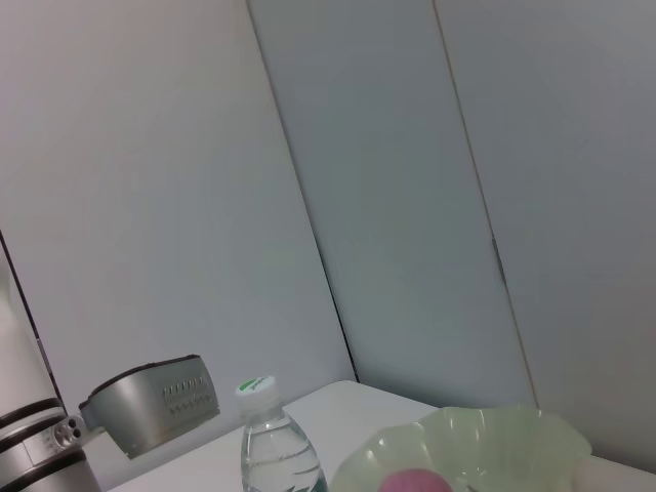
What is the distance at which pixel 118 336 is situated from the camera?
2.682ft

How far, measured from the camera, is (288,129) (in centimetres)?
93.0

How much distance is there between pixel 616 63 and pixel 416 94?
23.5 cm

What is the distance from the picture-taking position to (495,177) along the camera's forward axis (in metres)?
0.588

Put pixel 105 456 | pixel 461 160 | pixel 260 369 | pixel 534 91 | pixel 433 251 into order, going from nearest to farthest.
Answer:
pixel 534 91 < pixel 461 160 < pixel 433 251 < pixel 105 456 < pixel 260 369

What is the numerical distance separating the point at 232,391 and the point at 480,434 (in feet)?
1.352

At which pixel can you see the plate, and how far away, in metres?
(513,441), 0.572 metres

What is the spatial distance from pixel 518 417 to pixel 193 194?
0.523 metres

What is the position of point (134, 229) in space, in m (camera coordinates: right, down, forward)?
(-0.266, -0.024, 0.829)

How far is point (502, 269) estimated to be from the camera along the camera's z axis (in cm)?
61.9

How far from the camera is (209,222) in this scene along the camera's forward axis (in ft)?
2.887

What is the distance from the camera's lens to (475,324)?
26.99 inches

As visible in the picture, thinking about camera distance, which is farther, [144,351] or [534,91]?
[144,351]

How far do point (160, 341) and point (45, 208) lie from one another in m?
0.225

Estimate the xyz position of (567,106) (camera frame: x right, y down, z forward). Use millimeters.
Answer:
(184, -112, 496)

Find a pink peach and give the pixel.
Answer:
(415, 482)

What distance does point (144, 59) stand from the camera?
0.838 metres

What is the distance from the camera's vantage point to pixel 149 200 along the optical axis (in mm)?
838

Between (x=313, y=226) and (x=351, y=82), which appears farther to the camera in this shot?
(x=313, y=226)

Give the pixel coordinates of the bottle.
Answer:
(275, 451)
